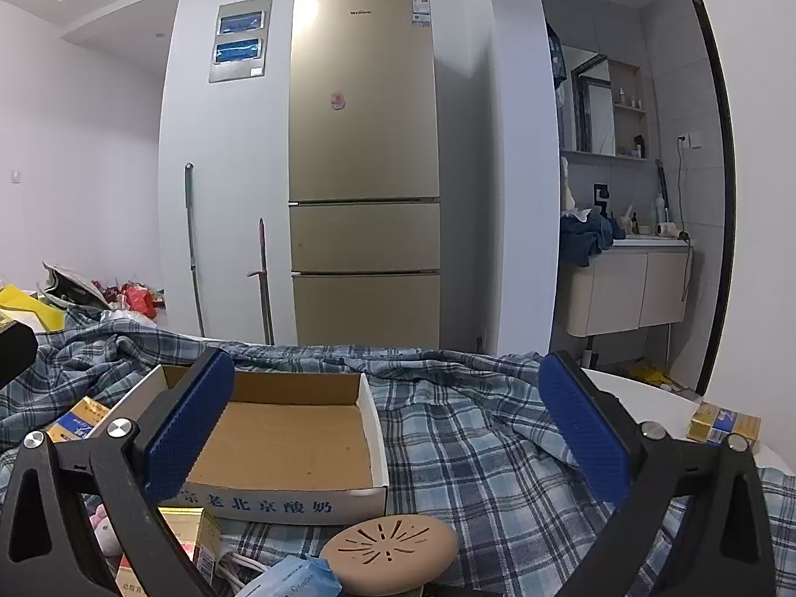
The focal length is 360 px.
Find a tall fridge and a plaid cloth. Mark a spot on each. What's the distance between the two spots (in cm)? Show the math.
Tall fridge: at (363, 97), depth ≈ 119.5 cm
Plaid cloth: at (477, 455), depth ≈ 27.9 cm
Gap in the image plane ≈ 73.0 cm
Depth gap = 119.5 − 27.9 = 91.6 cm
Distance = √(gap in the image plane² + depth gap²) = √(73.0² + 91.6²) = 117.1 cm
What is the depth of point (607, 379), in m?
0.39
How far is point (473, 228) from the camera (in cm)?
175.6
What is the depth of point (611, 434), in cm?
6.3
